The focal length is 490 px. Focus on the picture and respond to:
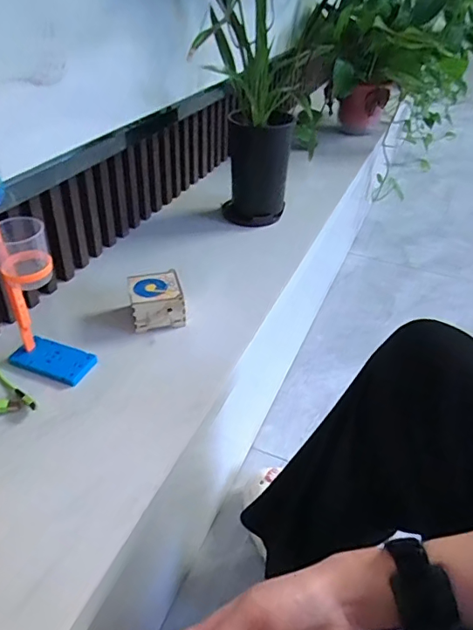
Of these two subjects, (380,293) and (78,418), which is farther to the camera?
(380,293)

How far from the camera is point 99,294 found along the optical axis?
0.774 metres

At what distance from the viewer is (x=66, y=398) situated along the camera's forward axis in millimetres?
580

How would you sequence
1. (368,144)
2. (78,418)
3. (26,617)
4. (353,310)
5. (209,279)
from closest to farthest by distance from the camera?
(26,617) → (78,418) → (209,279) → (353,310) → (368,144)

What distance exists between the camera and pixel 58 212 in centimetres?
72.9

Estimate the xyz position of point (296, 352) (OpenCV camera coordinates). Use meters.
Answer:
(0.132, 0.082, 1.085)

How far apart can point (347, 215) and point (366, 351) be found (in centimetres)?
59.6

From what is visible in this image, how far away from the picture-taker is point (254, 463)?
0.882 metres

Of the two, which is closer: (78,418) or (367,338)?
(78,418)

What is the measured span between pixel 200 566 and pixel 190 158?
2.672ft

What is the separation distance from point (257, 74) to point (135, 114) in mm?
227

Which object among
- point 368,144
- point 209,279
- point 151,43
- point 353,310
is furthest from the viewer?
point 368,144

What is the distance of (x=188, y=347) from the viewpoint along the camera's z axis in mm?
677

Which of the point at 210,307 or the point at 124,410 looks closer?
the point at 124,410

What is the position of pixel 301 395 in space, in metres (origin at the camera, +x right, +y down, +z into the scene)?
(0.136, 0.169, 1.031)

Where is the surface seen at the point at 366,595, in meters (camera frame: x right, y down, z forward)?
(0.082, 0.177, 0.311)

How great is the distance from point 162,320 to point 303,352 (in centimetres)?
48.2

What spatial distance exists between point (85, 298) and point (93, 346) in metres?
0.124

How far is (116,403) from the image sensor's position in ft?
1.908

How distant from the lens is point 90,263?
835 millimetres

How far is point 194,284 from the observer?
109.9cm

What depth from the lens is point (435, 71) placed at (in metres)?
1.358

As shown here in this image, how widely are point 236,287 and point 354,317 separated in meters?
0.316
